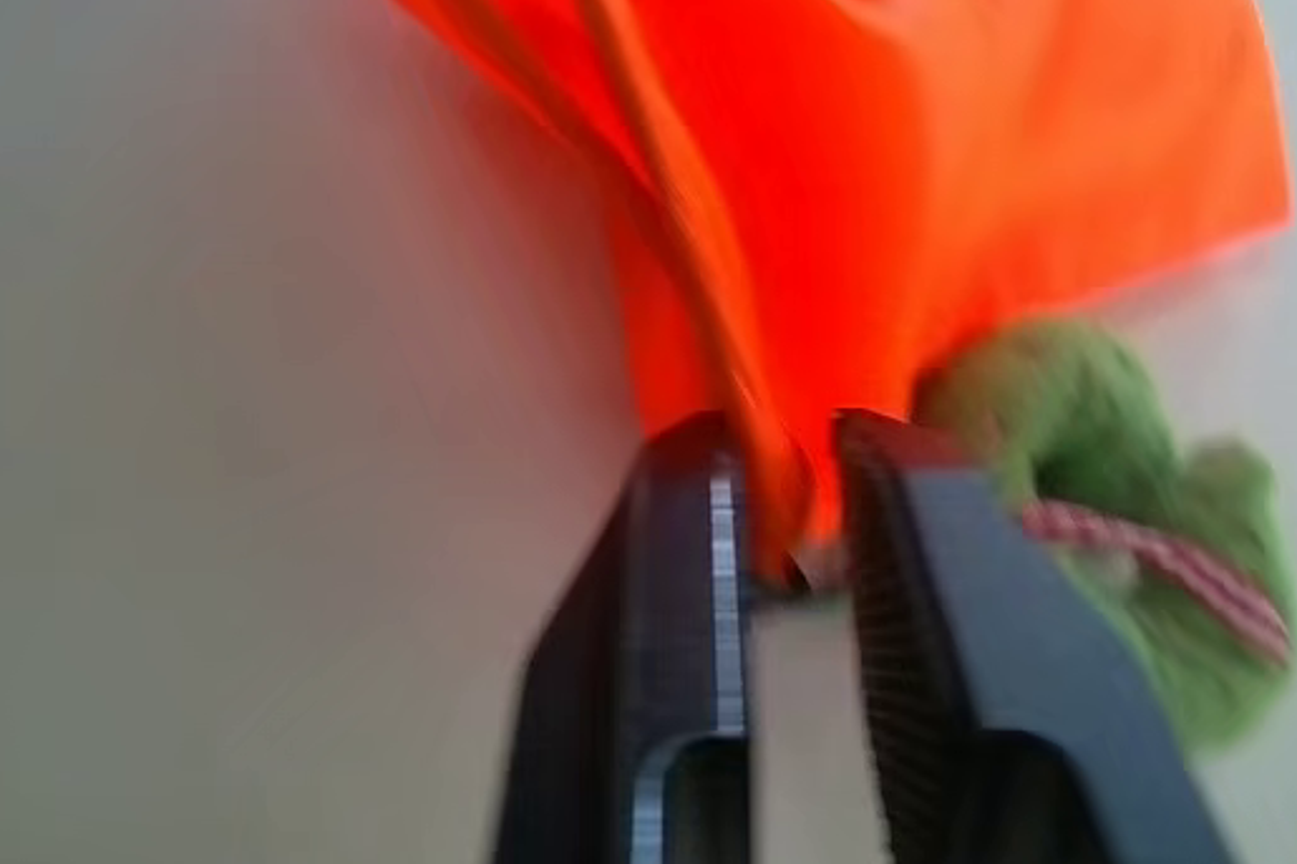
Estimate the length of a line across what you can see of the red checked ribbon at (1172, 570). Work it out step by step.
Actual size: about 3.8 cm
Opposite edges: (1038, 501), (1288, 630)
Size in the image = sqrt((1288 - 1038)^2 + (630 - 501)^2) = 281 px
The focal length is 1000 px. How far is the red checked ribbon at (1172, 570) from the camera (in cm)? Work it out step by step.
Distance = focal length * actual size / size in the image = 1000 * 3.8 / 281 = 13.5 cm
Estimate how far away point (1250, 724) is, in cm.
13.8
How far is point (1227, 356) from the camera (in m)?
0.211
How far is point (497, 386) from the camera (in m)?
0.146
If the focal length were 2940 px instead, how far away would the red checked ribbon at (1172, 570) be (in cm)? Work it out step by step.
Distance = focal length * actual size / size in the image = 2940 * 3.8 / 281 = 39.8 cm
